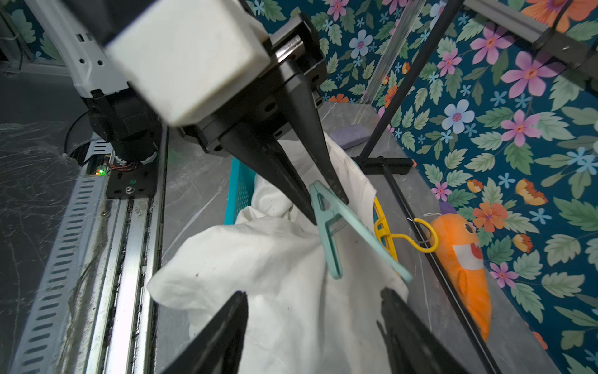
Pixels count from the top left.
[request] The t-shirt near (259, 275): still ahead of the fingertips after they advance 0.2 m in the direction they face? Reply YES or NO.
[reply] NO
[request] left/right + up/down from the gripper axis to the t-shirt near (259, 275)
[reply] Left by 2.1 in, then down by 3.6 in
